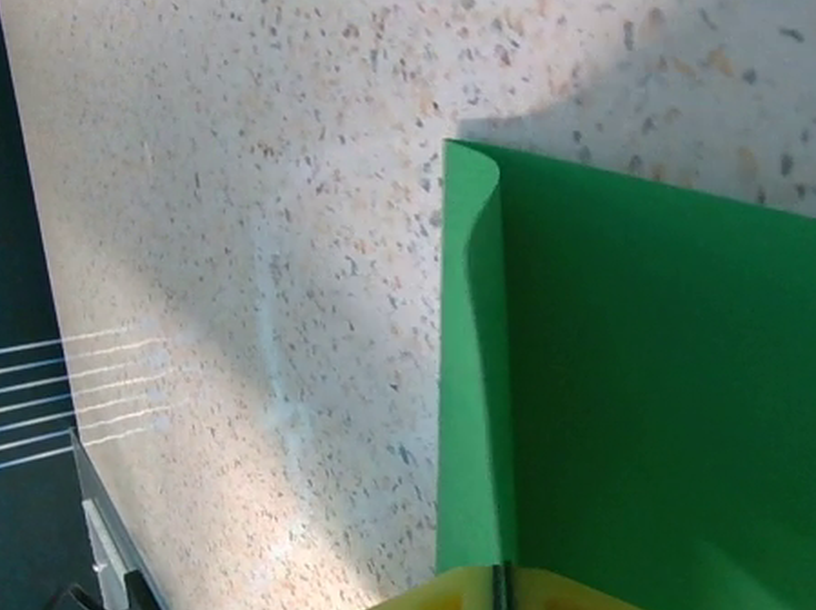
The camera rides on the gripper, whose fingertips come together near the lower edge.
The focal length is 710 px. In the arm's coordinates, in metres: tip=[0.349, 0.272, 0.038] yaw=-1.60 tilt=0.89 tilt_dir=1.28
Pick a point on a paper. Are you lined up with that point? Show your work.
Paper: pixel (747, 445)
Going straight down, the gripper lands at: (642, 533)
Gap right in the image: about 0.016 m
Gap up in the image: about 0.020 m
Image right, in the arm's axes = (cos(yaw), sin(yaw)) = (cos(-1.60), sin(-1.60)) = (-0.029, -1.000)
Image up, in the arm's axes = (-sin(yaw), cos(yaw)) = (1.000, -0.029)
Move = gap right * image right + gap up * image up = 0.016 * (-0.029, -1.000) + 0.020 * (1.000, -0.029) = (0.020, -0.017) m
Goal = tip + move = (0.349, 0.272) + (0.020, -0.017) = (0.369, 0.255) m
Distance to move = sqrt(0.020^2 + (-0.017)^2) = 0.026 m
Lined up (within 0.02 m)? 0.026 >= 0.02, so no
